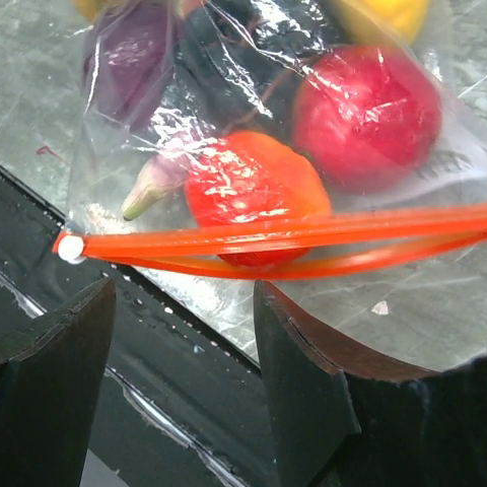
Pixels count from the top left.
**Question:** Sweeping across the image from its left edge, which of the red tomato at x=366, y=112 or the white slider would the gripper draw level with first?
**Answer:** the white slider

**Question:** Which way should the camera pan to push the white slider further from the centre of the view, left or right?
**Answer:** right

**Question:** Scanning the image column by column from right to left, which do you reach first, the red tomato at x=366, y=112 or the orange-red zip strip?
**Answer:** the red tomato

**Question:** Sorting by position in the frame with the highest in the image listed first, which of the white slider or the red tomato at x=366, y=112 comes first?
**Answer:** the red tomato

